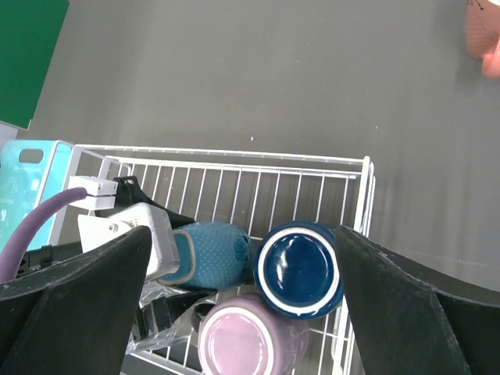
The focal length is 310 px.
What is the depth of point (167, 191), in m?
0.488
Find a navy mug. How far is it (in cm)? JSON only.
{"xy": [298, 270], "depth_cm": 25.7}
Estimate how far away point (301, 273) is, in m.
0.256
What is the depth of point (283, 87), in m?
0.443
